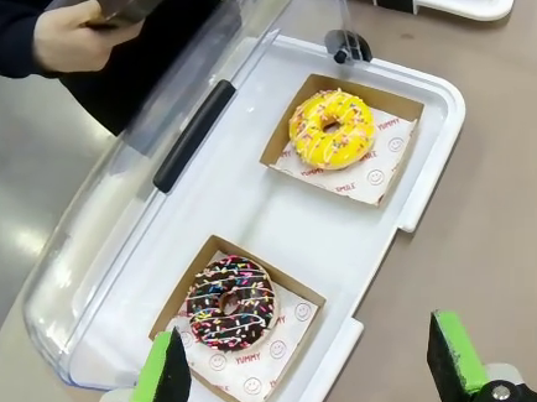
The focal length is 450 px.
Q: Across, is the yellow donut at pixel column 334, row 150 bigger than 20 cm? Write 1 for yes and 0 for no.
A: 0
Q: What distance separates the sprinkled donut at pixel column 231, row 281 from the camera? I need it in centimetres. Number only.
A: 42.3
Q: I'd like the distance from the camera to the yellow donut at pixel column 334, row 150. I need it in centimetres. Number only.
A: 46.1
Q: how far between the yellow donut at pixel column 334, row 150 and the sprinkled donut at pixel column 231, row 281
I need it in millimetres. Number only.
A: 169
